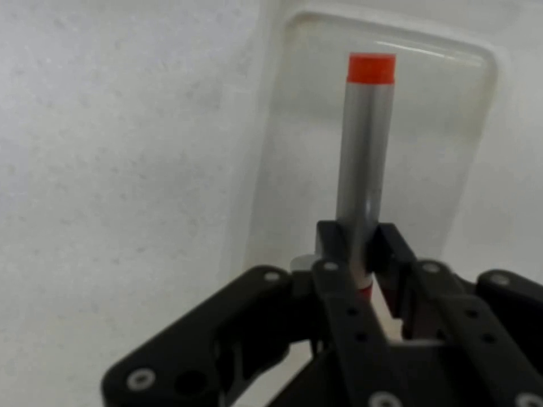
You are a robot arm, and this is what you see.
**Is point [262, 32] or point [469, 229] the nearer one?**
Point [262, 32].

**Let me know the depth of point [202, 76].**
7.7 in.

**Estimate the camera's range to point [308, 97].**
7.9 in.

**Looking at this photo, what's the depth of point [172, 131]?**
8.0 in.

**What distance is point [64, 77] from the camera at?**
7.7 in.

